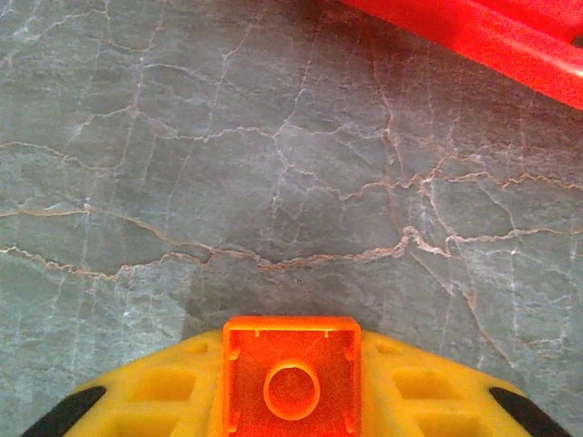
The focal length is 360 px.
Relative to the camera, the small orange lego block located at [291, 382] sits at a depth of 8.5 centimetres.
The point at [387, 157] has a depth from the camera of 9.9 centimetres.
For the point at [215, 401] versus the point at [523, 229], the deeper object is the point at [523, 229].
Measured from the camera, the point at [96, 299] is 9.6 centimetres away.
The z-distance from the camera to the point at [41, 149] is 9.9 centimetres.
